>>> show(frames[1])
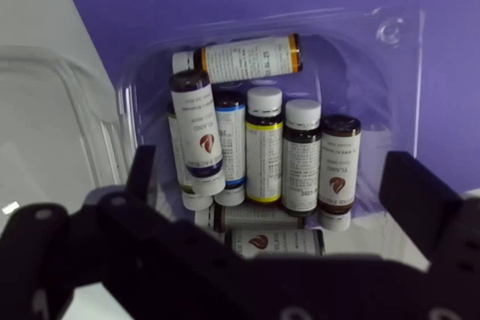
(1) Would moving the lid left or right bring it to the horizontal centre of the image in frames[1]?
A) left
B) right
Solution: B) right
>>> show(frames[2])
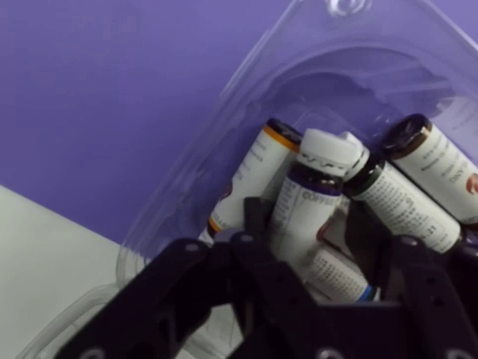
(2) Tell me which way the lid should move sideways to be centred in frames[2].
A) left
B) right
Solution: A) left
